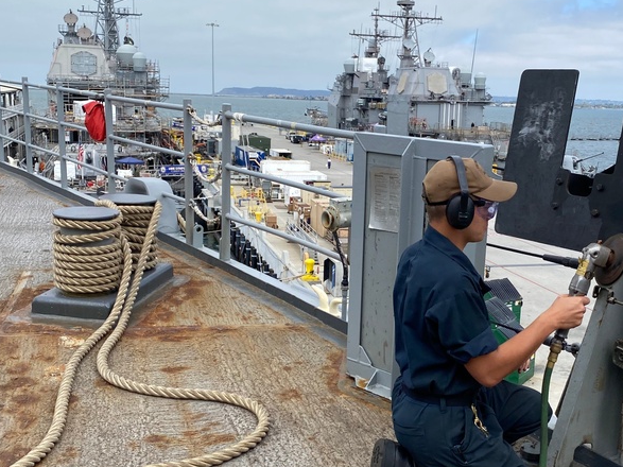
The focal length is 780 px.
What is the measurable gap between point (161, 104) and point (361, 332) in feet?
10.5

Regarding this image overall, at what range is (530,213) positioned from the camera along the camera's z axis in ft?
10.1

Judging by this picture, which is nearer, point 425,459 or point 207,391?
point 425,459

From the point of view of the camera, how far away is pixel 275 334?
4580 mm

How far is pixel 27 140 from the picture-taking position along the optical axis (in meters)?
9.21

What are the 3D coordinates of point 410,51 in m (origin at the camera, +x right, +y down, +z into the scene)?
(8.13, -14.93, 63.75)

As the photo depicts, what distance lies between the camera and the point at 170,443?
3.25 m

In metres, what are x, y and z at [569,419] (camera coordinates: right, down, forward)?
(0.97, 0.70, 2.85)

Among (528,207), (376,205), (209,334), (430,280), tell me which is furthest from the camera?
(209,334)

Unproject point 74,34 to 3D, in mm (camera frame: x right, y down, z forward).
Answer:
(-17248, -14572, 59019)

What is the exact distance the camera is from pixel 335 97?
2508 inches

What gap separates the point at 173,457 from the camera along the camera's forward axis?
10.2ft

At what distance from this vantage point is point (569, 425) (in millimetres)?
2860

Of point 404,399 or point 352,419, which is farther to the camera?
point 352,419

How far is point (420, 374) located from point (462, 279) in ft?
1.18

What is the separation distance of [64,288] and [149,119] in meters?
38.5

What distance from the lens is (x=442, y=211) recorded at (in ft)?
8.11

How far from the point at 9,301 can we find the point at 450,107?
168 ft

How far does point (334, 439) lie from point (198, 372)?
1.02 meters

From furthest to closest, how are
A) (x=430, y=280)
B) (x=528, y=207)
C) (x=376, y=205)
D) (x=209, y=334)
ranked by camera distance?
(x=209, y=334) → (x=376, y=205) → (x=528, y=207) → (x=430, y=280)

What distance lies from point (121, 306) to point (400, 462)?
2.60m

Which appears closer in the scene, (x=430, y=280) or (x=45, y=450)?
(x=430, y=280)

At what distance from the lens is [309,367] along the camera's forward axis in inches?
161
